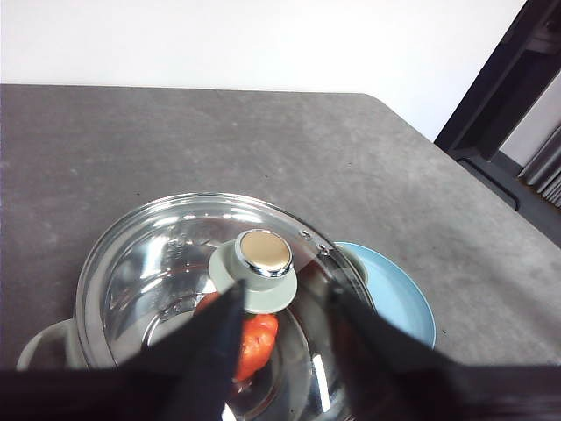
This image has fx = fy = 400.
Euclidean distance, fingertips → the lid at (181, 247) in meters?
0.275
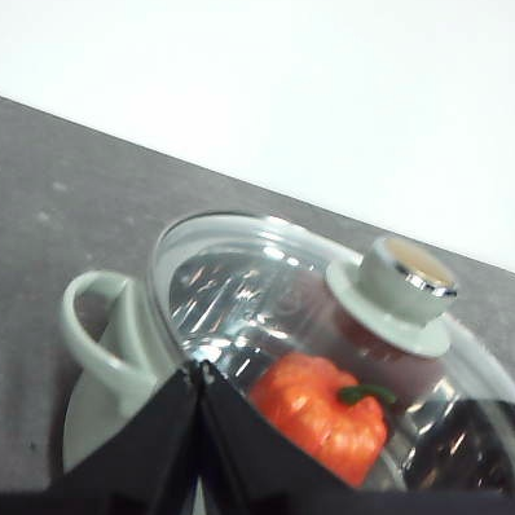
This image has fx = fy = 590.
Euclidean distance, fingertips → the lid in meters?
0.164
